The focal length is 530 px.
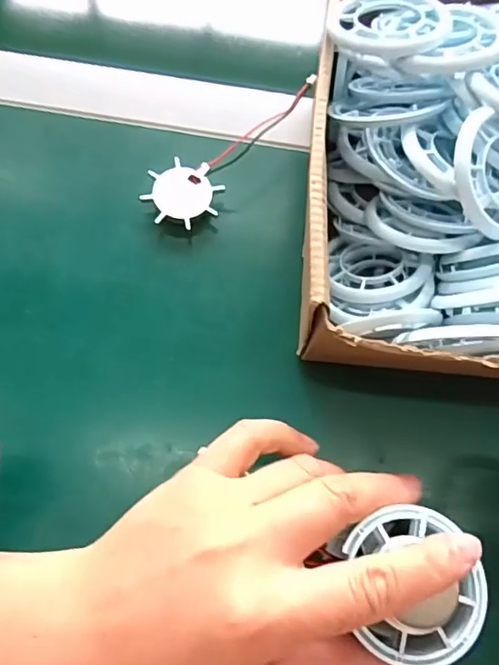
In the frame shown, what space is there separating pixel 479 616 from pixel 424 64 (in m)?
0.228

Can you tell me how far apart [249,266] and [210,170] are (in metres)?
0.060

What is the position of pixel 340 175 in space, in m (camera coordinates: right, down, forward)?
(0.049, -0.085, 0.284)

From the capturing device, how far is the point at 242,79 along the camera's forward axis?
0.358m

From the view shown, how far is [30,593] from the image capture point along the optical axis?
191mm

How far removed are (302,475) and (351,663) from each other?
7.0 centimetres

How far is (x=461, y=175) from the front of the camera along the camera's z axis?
0.718 ft

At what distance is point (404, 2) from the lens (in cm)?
25.6

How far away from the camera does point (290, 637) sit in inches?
6.55

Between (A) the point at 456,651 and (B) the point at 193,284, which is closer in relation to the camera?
(A) the point at 456,651

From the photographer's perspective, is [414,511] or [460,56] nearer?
[414,511]

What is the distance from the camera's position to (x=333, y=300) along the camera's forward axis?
0.261 metres

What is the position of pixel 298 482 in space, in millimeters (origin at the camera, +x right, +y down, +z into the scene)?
(19, 58, 204)

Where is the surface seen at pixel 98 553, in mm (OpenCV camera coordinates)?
(-59, 86, 204)

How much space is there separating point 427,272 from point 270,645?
0.575ft

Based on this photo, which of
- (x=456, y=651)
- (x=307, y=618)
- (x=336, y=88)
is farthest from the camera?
(x=336, y=88)

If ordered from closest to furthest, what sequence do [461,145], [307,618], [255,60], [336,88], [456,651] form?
1. [307,618]
2. [456,651]
3. [461,145]
4. [336,88]
5. [255,60]

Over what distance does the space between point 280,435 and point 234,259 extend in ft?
0.405

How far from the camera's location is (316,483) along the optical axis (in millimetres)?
200

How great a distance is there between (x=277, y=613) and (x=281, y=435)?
7.7 centimetres

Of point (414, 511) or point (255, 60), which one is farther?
point (255, 60)

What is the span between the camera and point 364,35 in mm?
244

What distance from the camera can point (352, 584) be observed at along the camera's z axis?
173 millimetres
